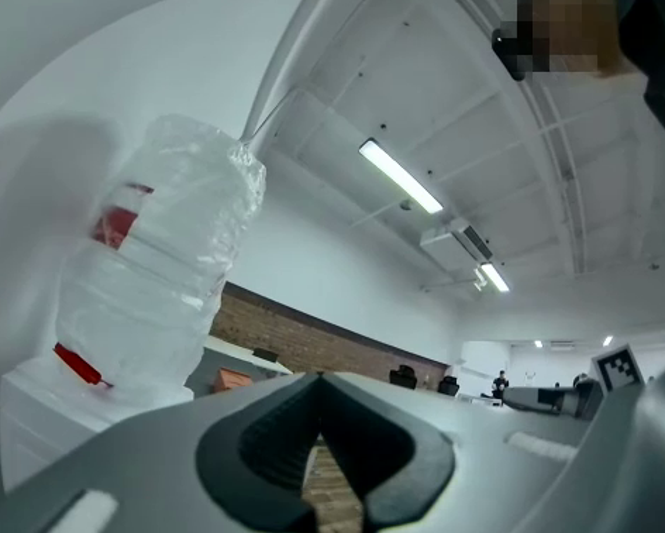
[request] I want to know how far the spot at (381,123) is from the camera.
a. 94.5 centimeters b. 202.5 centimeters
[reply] b.
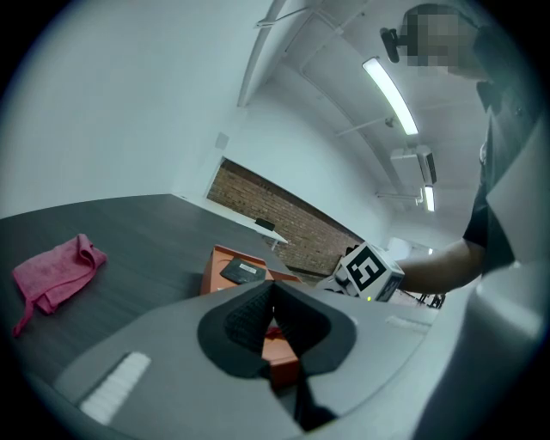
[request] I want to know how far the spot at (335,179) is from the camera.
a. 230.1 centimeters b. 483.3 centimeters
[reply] a.
